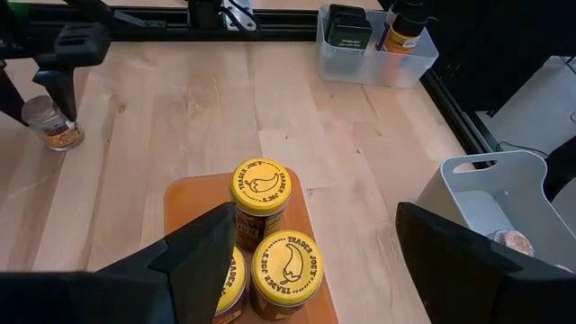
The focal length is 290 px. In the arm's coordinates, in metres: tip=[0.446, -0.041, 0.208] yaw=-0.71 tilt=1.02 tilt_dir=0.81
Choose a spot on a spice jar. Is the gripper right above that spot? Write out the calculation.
Spice jar: pixel (58, 131)
Spot straight below the gripper: (294, 288)
Offset right in the picture ≈ -0.263 m
Offset up in the picture ≈ 0.179 m
Picture right, in the arm's axes = (cos(yaw), sin(yaw)) = (cos(-0.71), sin(-0.71)) = (0.758, -0.652)
Picture up, in the arm's axes = (-sin(yaw), cos(yaw)) = (0.652, 0.758)
Move = offset right * picture right + offset up * picture up = -0.263 * (0.758, -0.652) + 0.179 * (0.652, 0.758) = (-0.083, 0.307) m
New position = tip + move = (0.446, -0.041) + (-0.083, 0.307) = (0.363, 0.266) m
Distance to move = sqrt((-0.083)^2 + 0.307^2) = 0.318 m
Lined up (within 0.02 m)? 0.318 >= 0.02, so no
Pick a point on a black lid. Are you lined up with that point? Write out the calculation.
Black lid: pixel (410, 21)
Spot straight below the gripper: (294, 288)
Offset right in the picture ≈ 0.167 m
Offset up in the picture ≈ 0.358 m
Picture right, in the arm's axes = (cos(yaw), sin(yaw)) = (cos(-0.71), sin(-0.71)) = (0.758, -0.652)
Picture up, in the arm's axes = (-sin(yaw), cos(yaw)) = (0.652, 0.758)
Move = offset right * picture right + offset up * picture up = 0.167 * (0.758, -0.652) + 0.358 * (0.652, 0.758) = (0.360, 0.162) m
New position = tip + move = (0.446, -0.041) + (0.360, 0.162) = (0.806, 0.121) m
Distance to move = sqrt(0.360^2 + 0.162^2) = 0.395 m
Lined up (within 0.02 m)? 0.395 >= 0.02, so no
